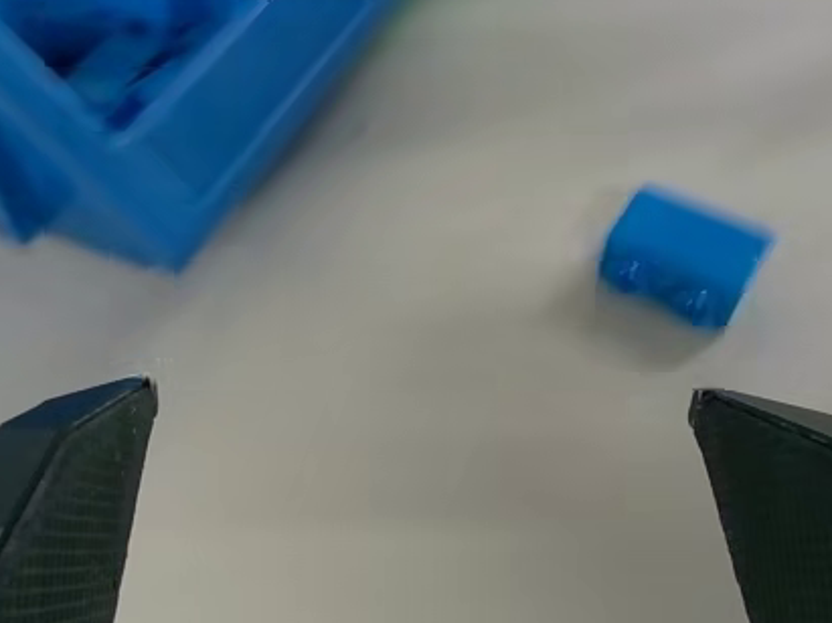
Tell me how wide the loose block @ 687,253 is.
Maybe 1.3 inches.
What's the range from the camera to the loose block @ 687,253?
The camera is 6.9 inches from the loose block @ 687,253.
